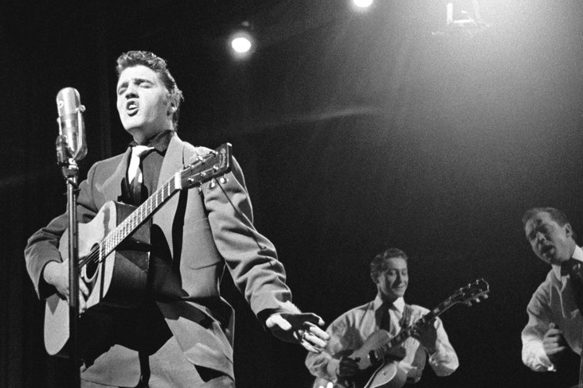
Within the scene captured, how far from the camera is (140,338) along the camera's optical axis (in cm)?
252

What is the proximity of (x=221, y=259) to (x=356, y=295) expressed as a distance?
12.3ft

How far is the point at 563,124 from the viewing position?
6.09 meters

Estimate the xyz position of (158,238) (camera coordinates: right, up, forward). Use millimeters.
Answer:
(-441, -150, 2681)

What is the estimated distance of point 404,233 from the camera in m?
6.39

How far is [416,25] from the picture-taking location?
20.2 ft

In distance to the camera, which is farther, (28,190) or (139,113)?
(28,190)

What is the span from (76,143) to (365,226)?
4.17m

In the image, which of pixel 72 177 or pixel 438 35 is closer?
pixel 72 177

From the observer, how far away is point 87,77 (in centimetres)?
474

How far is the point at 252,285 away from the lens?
8.32 ft

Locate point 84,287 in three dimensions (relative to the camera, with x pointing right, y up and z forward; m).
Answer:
(-0.67, -0.30, 2.62)

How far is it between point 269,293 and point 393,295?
3665mm

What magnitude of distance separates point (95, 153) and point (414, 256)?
9.07 feet

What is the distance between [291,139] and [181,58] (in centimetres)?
121

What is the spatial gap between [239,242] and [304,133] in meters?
4.12

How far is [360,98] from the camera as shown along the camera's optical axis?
6.71m

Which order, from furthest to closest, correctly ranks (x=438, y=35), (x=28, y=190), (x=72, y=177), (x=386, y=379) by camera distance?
(x=438, y=35) > (x=386, y=379) > (x=28, y=190) > (x=72, y=177)

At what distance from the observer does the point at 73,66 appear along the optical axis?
15.3ft

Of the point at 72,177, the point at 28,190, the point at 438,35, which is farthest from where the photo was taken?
the point at 438,35

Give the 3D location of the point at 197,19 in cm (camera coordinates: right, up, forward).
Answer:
(-67, 124, 582)

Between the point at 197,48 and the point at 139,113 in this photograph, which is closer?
the point at 139,113

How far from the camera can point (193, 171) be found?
2.55m
